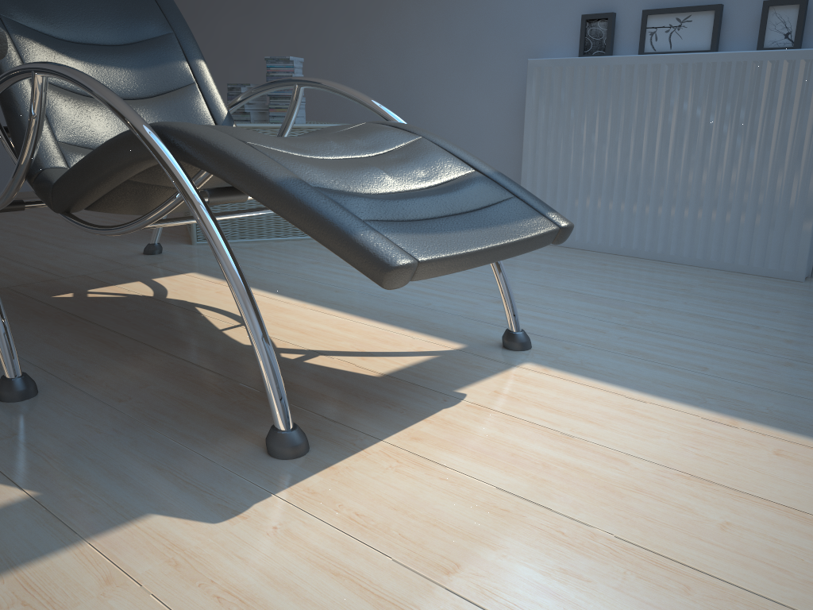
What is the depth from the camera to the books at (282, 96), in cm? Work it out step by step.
Opposite edges: (279, 56), (281, 123)
Physical size parallel to the image plane ≈ 30.9 cm
Size in the image = √((281 - 279)² + (123 - 56)²) = 67 px
Focal length ≈ 700 px
Distance = focal length · physical size / size in the image = 700 · 30.9 / 67 = 322.8 cm
